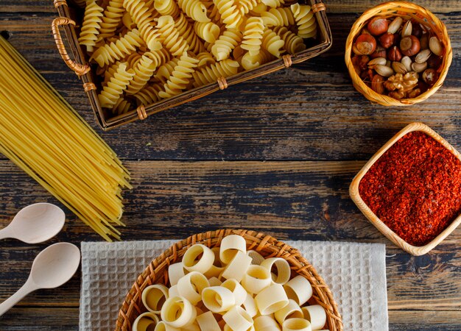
Is the fusilli pasta at (118,48)'s width under 3 centimeters? yes
Is the tube pasta at (177,312)'s width under 1.2 centimeters? no
Is the spoon bowl at (55,265)'s width under 6 centimeters? yes
Is the walnut at (401,82)'s width under 4.6 centimeters? yes
what is distance of the walnut at (401,82) to the camera
Give it in centimeters. Roughly is fine. Reply in plain English. Along the camera's viewing axis, the walnut at (401,82) is 65 centimeters out.
What's the overall length of the basket handle at (62,48)? Give it in centimeters. Roughly is fine. Reply in plain English. Physically, the basket handle at (62,48) is about 5 centimeters in length.
